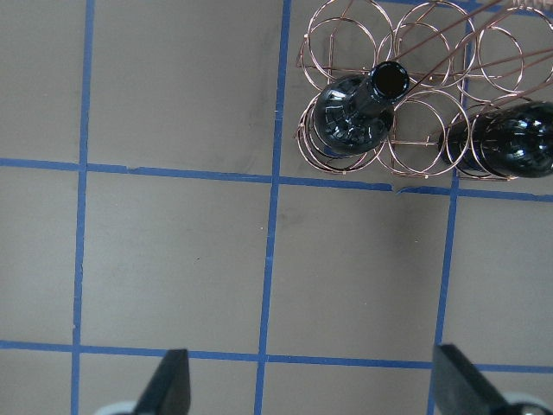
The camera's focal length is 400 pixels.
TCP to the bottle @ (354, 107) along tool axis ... 0.173 meters
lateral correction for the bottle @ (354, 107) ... right
